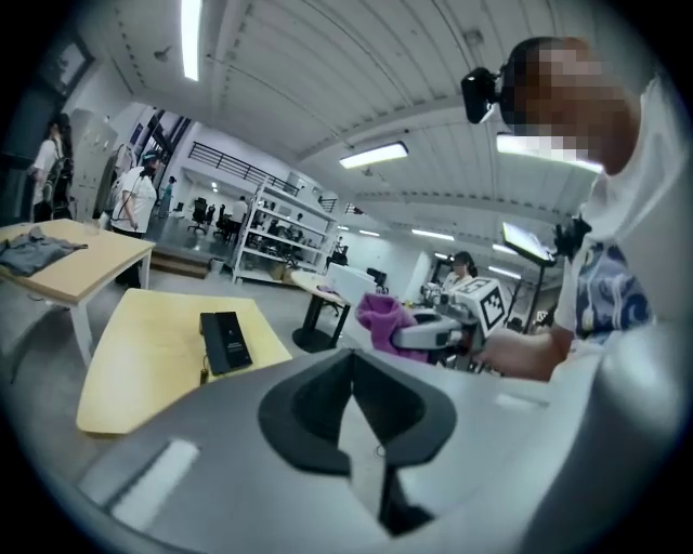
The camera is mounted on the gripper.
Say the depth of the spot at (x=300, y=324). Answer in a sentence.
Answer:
Measured from the camera, the spot at (x=300, y=324) is 2.23 m away.
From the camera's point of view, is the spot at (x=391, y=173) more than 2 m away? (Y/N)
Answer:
Y.
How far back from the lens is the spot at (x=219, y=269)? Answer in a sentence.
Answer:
From the viewpoint of this photo, the spot at (x=219, y=269) is 2.62 m away.
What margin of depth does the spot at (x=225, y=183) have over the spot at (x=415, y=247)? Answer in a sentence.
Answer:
The distance from the camera to the spot at (x=225, y=183) exceeds that to the spot at (x=415, y=247) by 1.14 m.
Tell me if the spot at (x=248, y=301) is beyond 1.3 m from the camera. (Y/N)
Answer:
N.
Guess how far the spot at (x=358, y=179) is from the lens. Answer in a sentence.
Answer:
From where the picture was taken, the spot at (x=358, y=179) is about 3.38 m away.
